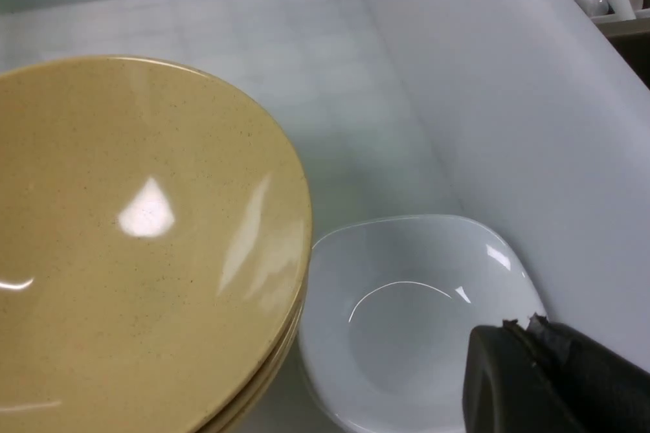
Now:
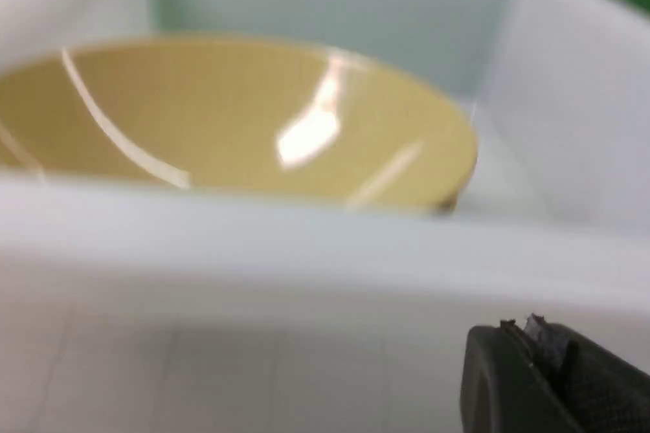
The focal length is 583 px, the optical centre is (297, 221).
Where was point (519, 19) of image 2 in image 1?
out of view
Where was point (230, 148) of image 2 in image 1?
[91, 203]
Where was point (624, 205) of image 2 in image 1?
[482, 151]
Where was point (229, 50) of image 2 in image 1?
[53, 98]
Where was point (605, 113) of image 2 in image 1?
[457, 47]
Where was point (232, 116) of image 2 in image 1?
[81, 168]
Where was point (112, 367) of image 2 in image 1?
out of view
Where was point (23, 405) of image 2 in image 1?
out of view
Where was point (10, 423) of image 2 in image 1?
out of view
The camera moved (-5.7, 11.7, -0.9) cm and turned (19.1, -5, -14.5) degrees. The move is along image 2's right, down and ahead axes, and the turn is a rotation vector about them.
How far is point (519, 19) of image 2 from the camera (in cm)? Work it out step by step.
Match in image 1: out of view, so can't triangulate
Depth ≈ 53.3 cm
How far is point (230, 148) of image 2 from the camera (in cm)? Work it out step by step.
Match in image 1: (91, 203)
Lens distortion: small
Corrected for the turn = (91, 203) rotated by (-19.1, 5, 14.5) degrees = (127, 352)
Shift in y = 352 − 148 = 204 px
Pixels from centre = 352 − 221 = 131 px
Depth = (focal length × move down − pixels from centre × move ahead) ÷ shift = (583 × 11.7 − 131 × (-0.9)) ÷ 204 = (6821.1 − (-117.9)) ÷ 204 = 6939 ÷ 204 = 34.0 cm
